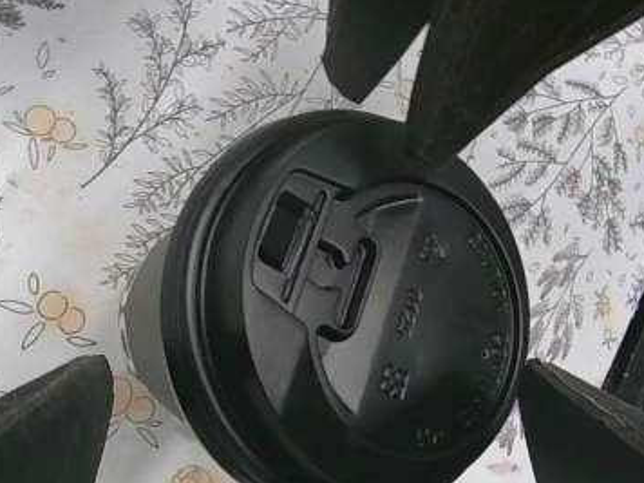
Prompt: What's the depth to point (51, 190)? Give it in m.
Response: 0.235 metres

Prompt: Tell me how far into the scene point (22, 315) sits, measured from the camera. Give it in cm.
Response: 22.6 centimetres

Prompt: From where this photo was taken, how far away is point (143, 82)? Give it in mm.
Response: 254 millimetres

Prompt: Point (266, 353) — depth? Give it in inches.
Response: 5.1 inches

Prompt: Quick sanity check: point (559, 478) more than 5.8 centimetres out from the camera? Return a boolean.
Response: True

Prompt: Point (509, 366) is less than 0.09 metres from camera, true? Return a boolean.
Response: False

